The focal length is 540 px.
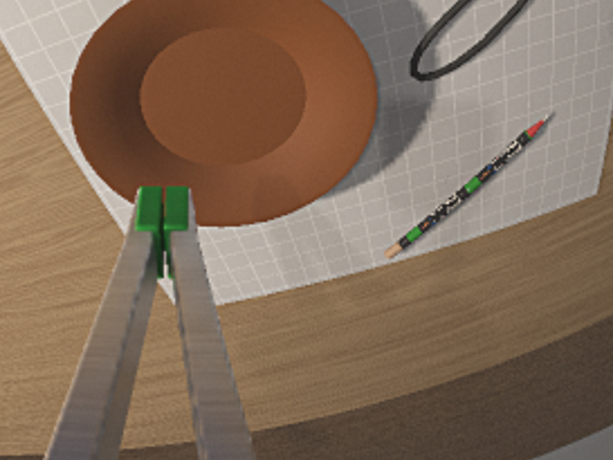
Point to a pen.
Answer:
(465, 191)

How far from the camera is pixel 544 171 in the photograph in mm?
341

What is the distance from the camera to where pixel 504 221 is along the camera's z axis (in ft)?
1.217

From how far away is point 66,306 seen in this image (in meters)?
0.378

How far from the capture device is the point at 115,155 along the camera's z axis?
0.850 feet

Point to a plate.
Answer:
(225, 97)

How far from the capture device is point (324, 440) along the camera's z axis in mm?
2592

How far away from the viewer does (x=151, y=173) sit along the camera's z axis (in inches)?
10.83

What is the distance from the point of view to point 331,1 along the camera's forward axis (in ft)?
0.752

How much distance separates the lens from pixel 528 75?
0.915 ft
